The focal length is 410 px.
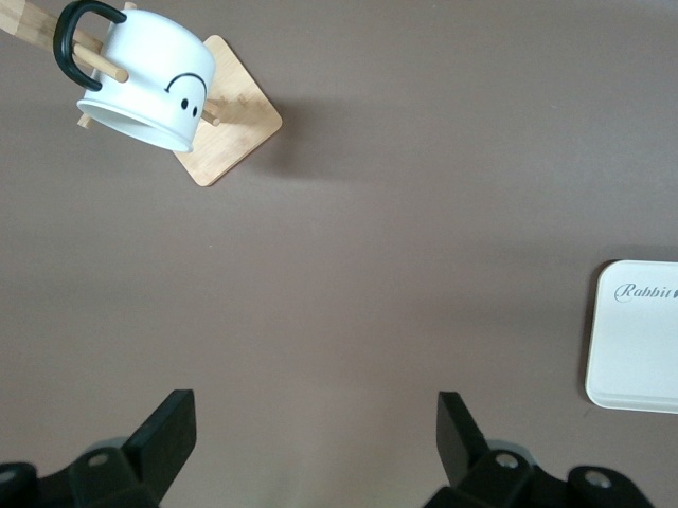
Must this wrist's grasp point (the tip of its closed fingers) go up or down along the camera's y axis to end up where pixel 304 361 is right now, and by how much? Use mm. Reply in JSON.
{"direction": "down", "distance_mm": 101}

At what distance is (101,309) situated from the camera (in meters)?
0.674

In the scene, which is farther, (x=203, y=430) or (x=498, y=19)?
(x=203, y=430)

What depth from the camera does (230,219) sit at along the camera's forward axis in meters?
0.631

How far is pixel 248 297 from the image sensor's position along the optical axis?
2.117 feet

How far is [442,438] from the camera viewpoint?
141 millimetres

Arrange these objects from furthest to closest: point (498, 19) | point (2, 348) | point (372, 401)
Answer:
point (2, 348), point (372, 401), point (498, 19)

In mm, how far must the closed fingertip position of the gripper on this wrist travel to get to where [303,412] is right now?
534

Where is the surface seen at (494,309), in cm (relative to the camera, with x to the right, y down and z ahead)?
(22.5, 7.6, 60.8)

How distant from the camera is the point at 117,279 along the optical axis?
26.14 inches

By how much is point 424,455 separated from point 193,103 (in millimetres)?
598

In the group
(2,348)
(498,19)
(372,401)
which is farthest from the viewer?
(2,348)

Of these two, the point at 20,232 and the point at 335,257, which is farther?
the point at 20,232

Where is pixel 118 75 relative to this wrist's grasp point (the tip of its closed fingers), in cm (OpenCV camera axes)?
(-14.4, -18.8, 11.6)

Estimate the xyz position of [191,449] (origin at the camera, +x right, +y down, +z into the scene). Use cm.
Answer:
(-5.5, 7.0, 14.9)

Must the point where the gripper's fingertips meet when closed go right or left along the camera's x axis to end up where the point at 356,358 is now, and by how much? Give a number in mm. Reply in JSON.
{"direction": "right", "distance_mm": 32}

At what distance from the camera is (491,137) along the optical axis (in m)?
0.575

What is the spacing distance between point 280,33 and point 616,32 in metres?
0.455

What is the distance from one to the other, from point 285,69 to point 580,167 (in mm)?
440

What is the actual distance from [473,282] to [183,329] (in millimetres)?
461

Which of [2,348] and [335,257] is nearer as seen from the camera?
[335,257]

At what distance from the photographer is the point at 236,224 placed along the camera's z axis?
0.631m

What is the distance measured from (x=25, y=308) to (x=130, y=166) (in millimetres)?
311

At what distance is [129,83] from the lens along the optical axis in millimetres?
315

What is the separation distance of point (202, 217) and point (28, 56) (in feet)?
1.194

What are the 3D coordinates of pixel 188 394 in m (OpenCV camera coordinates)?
(-0.054, 0.047, 0.142)

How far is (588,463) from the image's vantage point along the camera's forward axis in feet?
2.049
